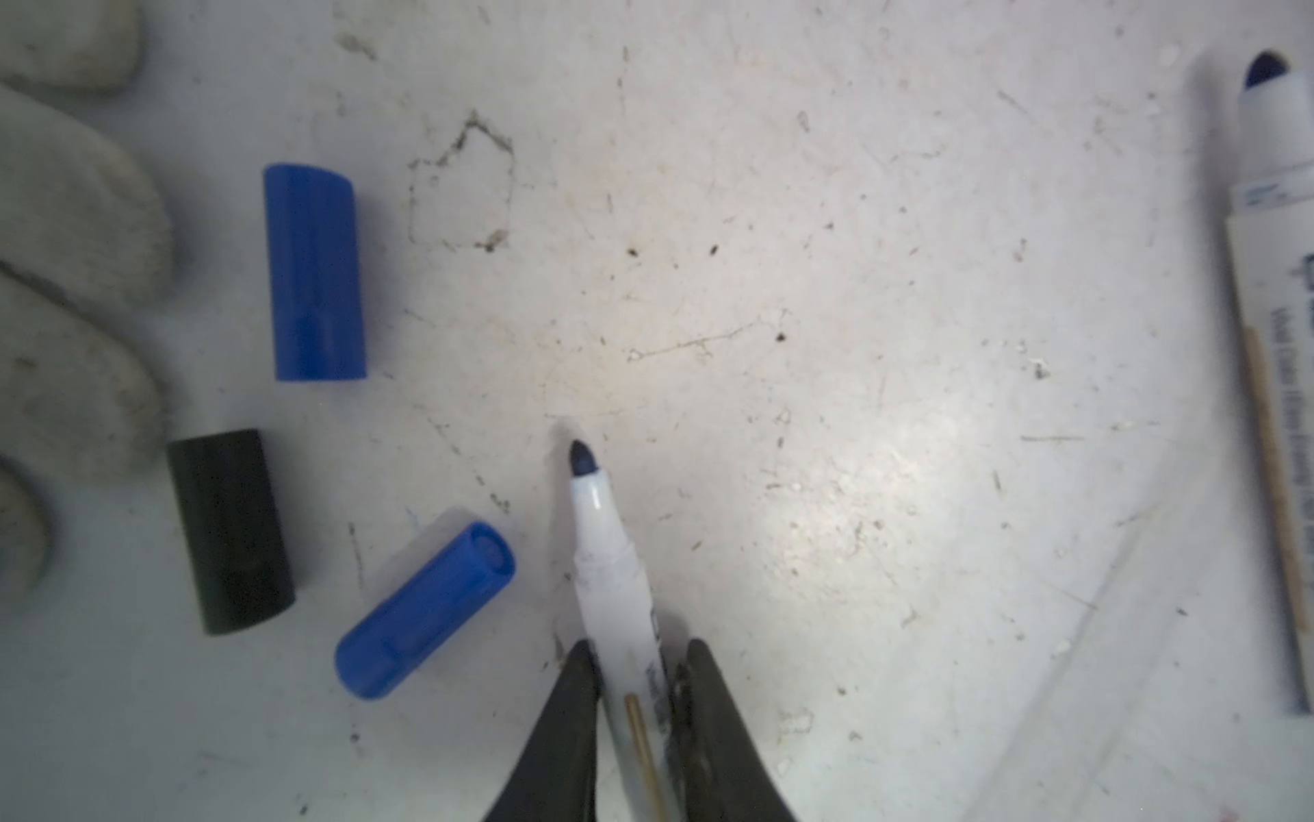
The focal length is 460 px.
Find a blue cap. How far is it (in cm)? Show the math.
Location: (462, 577)
Endpoints: (401, 587), (447, 638)
Span in pixels = √((447 − 401)² + (638 − 587)²) = 69 px
Physical span ≈ 1.2 cm
Distance from the camera = focal length × physical span ÷ span in pixels = 460 × 1.2 ÷ 69 = 8.0 cm
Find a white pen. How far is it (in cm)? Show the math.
Location: (613, 592)
Endpoints: (589, 639), (656, 624)
Span in pixels = √((656 − 589)² + (639 − 624)²) = 69 px
Physical span ≈ 1.2 cm
Distance from the camera = focal length × physical span ÷ span in pixels = 460 × 1.2 ÷ 69 = 8.0 cm
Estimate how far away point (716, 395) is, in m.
0.091
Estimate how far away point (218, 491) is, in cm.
8.4
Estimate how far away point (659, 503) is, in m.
0.094
